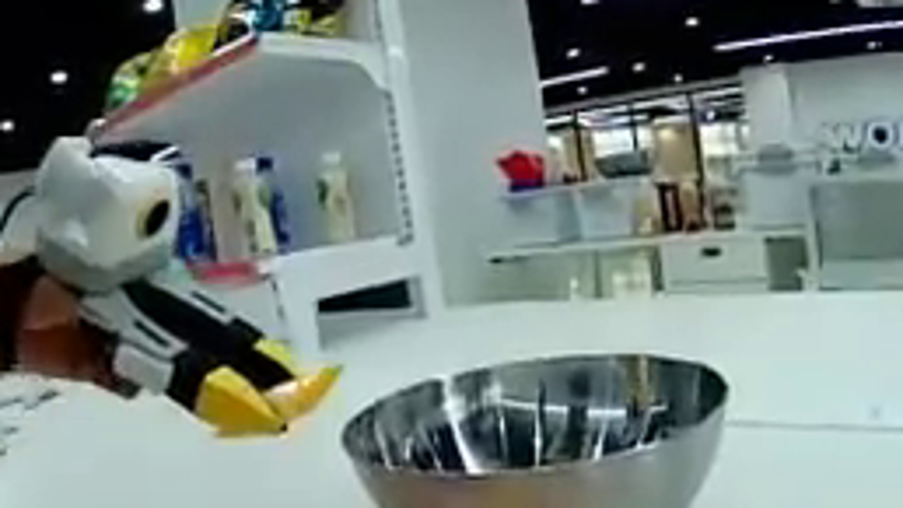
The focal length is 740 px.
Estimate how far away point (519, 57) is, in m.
3.650
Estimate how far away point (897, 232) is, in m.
2.020
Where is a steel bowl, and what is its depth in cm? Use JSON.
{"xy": [526, 474], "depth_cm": 28.8}
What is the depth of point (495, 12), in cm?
351.0
